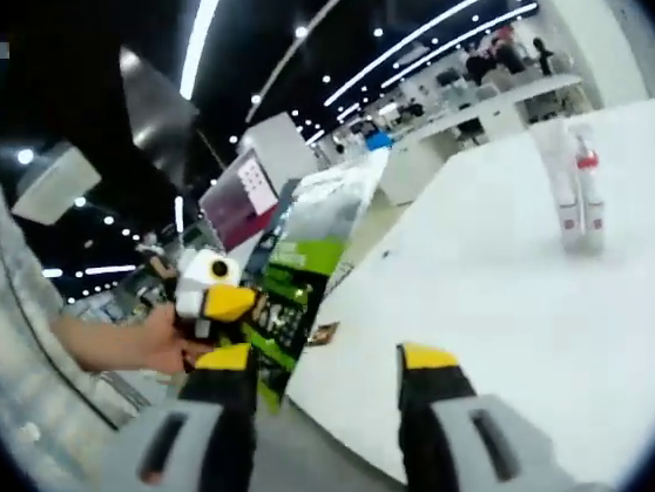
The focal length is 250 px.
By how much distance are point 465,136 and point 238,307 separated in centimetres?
339.2

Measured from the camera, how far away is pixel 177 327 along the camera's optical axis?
8.98 inches

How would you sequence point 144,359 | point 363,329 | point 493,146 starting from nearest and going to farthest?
point 144,359 → point 363,329 → point 493,146

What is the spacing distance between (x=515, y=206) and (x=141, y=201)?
16.785 ft

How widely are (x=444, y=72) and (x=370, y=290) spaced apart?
18.599 feet

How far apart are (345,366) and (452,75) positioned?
19.011ft

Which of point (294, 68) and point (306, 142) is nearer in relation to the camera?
point (294, 68)

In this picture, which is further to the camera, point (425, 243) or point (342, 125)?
point (342, 125)

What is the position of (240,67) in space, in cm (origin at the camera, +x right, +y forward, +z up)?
(-117.3, 250.0, 237.5)

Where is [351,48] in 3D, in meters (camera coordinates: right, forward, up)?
(0.435, 3.341, 3.514)

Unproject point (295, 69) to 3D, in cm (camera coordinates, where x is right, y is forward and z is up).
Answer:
(-54.4, 334.7, 295.7)

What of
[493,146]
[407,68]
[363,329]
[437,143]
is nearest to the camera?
[363,329]

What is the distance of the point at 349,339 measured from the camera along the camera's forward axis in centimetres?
40.8

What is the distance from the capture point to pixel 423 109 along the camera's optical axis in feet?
15.179

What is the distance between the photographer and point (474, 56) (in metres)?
2.526

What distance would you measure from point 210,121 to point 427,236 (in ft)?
13.477

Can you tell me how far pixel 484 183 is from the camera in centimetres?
61.2

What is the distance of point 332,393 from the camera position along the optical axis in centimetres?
31.0

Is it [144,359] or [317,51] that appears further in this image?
[317,51]

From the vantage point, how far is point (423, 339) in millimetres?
312

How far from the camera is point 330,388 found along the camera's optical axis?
324 mm

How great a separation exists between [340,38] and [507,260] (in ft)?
13.957

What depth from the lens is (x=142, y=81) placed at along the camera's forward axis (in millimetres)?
377
